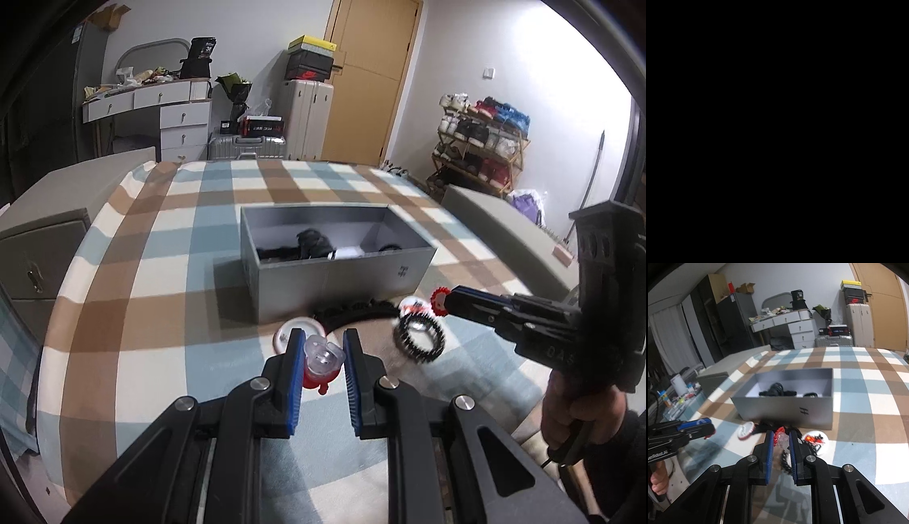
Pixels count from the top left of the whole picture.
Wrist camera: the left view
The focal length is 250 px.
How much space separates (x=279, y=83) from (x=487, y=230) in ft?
6.57

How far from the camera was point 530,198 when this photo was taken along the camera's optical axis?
103.6 centimetres

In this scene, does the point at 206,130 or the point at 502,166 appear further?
the point at 206,130

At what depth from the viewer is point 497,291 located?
0.32 metres

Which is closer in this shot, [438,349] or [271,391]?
[271,391]

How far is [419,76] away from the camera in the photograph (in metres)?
1.74

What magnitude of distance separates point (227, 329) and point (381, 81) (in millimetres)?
2596

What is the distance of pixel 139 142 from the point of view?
126.0 cm

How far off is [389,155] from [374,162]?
0.18m

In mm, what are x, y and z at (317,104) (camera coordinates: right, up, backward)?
(-36, 1169, -1399)

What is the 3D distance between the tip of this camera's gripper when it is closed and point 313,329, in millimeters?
71

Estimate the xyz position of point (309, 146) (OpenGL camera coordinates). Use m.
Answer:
(-0.096, 0.918, -1.605)

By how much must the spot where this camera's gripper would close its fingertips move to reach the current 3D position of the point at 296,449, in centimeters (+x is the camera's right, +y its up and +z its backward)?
(-1.8, -7.9, -0.3)

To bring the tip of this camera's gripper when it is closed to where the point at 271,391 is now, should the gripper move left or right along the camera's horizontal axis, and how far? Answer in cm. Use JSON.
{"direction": "left", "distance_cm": 1.7}

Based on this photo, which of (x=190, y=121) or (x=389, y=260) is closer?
(x=389, y=260)

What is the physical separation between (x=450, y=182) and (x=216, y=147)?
1.61 meters

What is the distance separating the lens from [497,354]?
22.2 cm

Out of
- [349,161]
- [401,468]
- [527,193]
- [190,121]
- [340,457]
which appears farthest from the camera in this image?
[349,161]

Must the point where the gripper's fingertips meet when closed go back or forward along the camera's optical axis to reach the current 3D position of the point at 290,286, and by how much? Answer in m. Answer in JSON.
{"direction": "forward", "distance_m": 0.059}

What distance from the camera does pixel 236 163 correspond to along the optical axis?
0.53 meters

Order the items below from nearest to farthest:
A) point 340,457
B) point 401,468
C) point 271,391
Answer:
point 401,468 < point 271,391 < point 340,457

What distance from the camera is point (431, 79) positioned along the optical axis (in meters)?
1.62

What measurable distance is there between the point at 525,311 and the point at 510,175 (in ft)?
5.06

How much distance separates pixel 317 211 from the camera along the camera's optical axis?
0.877 ft

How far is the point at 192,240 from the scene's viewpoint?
0.28m

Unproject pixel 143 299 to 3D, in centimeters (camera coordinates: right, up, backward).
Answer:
(-17.7, -2.2, -19.6)

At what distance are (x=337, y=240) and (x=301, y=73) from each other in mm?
1707
